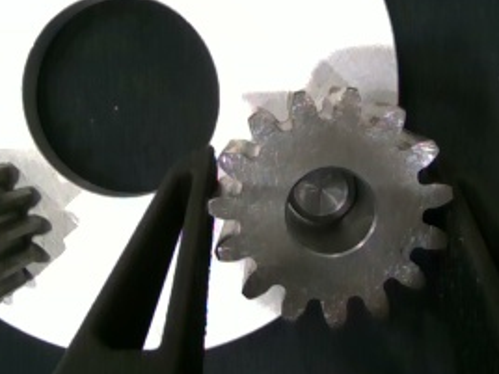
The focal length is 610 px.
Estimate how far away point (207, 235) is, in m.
0.102
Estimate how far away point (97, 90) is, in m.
0.155
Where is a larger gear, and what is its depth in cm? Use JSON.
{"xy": [324, 201], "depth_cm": 12.1}
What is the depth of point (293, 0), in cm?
14.2
